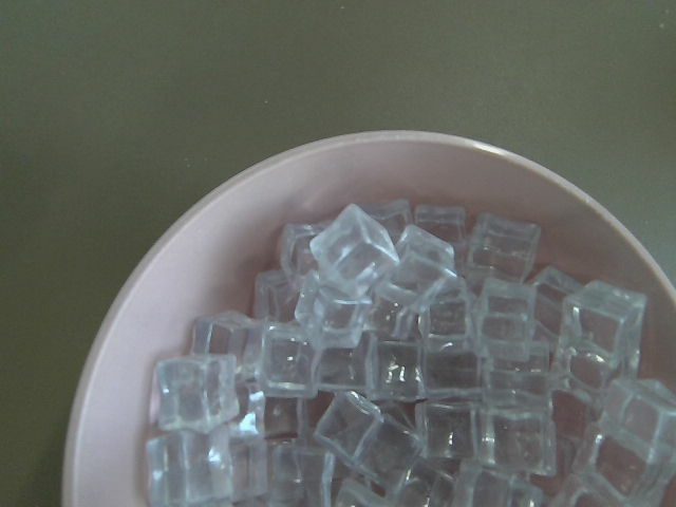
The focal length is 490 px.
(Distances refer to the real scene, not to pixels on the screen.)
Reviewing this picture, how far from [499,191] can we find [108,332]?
0.464ft

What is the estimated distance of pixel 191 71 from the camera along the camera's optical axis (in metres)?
0.268

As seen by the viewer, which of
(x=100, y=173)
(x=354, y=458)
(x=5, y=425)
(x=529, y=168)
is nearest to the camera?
(x=529, y=168)

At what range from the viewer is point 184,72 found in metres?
0.268

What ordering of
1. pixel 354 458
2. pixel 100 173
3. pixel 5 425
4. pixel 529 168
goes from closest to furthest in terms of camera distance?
pixel 529 168 → pixel 354 458 → pixel 5 425 → pixel 100 173

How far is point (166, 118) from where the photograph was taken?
26.0 centimetres

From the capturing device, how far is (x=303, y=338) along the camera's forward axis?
0.192 meters

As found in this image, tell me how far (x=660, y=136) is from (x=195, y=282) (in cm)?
28.9

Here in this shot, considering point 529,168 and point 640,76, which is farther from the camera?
point 640,76

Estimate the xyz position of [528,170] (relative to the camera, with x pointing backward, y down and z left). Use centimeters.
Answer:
(-17.0, -2.8, -6.6)

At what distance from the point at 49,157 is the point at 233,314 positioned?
0.457 ft

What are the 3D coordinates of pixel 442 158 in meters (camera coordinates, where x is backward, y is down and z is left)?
(-0.176, -0.033, -0.037)

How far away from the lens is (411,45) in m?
0.289

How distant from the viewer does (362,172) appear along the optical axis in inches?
7.11

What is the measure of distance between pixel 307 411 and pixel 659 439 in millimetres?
126

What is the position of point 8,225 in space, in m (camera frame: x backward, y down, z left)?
(-0.238, -0.013, 0.162)

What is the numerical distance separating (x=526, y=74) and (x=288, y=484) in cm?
26.1

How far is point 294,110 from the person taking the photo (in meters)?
0.271

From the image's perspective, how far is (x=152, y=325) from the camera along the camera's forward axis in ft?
0.529

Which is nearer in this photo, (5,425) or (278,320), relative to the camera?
(278,320)

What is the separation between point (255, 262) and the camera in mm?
199

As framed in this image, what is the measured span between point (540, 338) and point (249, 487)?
0.415 ft
